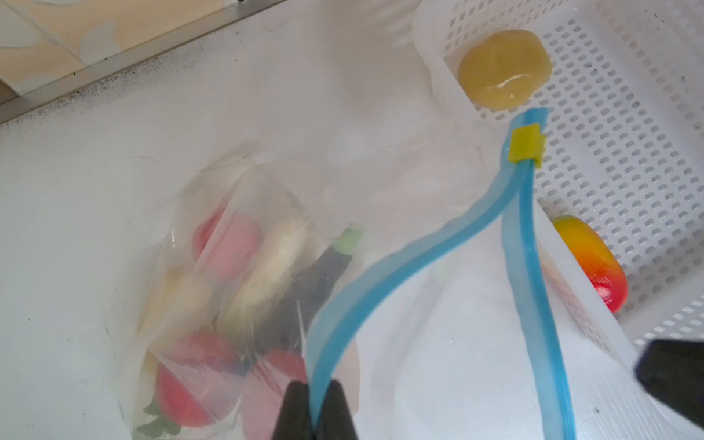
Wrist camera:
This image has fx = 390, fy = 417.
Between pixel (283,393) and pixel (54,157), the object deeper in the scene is pixel (54,157).
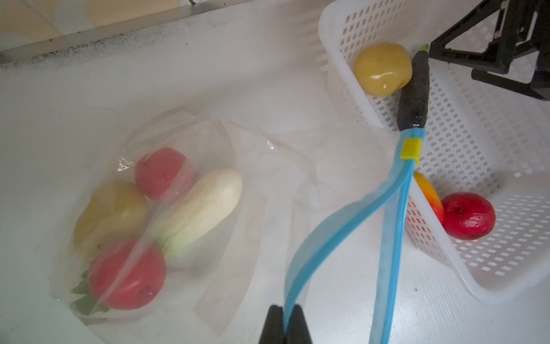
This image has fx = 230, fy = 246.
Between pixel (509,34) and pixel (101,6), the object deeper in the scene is pixel (101,6).
